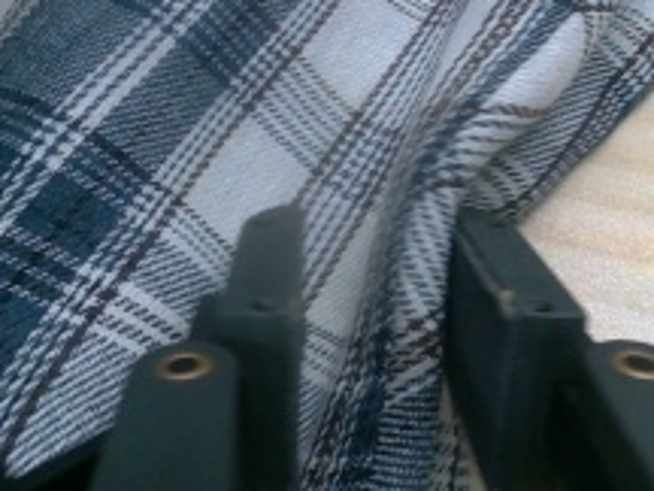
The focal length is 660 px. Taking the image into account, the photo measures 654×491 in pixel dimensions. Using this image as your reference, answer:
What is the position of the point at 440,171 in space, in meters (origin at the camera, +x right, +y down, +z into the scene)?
(0.015, -0.010, 0.086)

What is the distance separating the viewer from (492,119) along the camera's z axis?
0.086 metres

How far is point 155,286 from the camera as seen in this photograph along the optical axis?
0.087 meters

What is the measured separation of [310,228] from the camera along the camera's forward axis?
94mm

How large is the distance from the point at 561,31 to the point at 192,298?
2.46 inches

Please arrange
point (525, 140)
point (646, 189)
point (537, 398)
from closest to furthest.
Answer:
point (537, 398), point (525, 140), point (646, 189)

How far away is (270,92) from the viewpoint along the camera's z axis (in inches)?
3.94

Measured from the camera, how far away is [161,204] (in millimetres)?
91

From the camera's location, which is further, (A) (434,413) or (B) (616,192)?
(B) (616,192)

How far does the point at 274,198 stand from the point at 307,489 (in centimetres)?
3.9

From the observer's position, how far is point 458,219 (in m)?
0.087

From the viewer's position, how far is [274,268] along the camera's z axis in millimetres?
79

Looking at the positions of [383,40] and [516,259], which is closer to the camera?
[516,259]

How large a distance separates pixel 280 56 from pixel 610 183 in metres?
0.062

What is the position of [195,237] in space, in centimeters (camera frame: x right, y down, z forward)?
(-1.8, -0.1, 9.0)

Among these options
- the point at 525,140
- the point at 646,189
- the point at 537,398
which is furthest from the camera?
the point at 646,189

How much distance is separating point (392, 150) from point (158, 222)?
0.036 metres

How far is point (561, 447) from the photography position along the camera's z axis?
69mm

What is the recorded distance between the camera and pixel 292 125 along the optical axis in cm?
10.0

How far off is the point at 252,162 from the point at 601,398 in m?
0.056

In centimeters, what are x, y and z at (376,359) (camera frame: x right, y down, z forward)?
(0.6, 1.5, 8.6)
